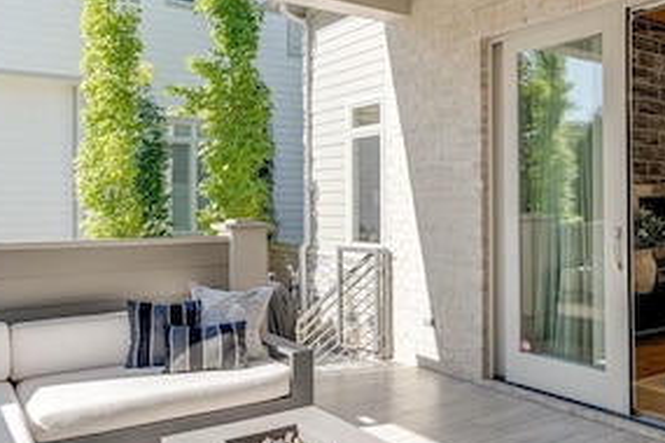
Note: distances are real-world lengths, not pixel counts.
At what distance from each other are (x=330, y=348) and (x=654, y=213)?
11.2 ft

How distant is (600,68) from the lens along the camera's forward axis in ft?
13.6

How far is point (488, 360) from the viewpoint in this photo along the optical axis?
4.93m

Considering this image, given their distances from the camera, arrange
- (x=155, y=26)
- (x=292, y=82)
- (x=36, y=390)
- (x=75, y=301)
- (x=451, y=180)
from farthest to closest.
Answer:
(x=292, y=82), (x=155, y=26), (x=451, y=180), (x=75, y=301), (x=36, y=390)

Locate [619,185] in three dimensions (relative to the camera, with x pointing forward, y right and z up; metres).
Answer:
(4.03, 1.75, 0.22)

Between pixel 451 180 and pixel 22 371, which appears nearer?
pixel 22 371

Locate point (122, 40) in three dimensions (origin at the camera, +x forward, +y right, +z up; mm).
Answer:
(7073, -2229, 1926)

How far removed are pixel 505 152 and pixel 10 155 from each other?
5.44 meters

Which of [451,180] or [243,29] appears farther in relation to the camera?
[243,29]

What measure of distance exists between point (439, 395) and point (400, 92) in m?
2.55

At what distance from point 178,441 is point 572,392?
2.72 m

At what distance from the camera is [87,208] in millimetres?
7099

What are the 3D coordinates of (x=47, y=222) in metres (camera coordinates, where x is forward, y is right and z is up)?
(7.59, -3.23, -0.01)

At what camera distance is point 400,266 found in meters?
5.75

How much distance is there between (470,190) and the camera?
16.5 ft

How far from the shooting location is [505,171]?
4873mm

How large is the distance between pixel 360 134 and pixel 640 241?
2891 millimetres

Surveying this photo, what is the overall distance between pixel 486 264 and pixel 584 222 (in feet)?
2.74

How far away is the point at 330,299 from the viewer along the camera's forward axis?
6808mm

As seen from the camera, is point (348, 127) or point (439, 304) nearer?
point (439, 304)

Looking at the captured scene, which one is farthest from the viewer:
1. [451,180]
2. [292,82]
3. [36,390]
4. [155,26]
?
[292,82]

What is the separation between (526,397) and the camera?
4523 mm

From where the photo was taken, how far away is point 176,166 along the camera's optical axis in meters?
8.74
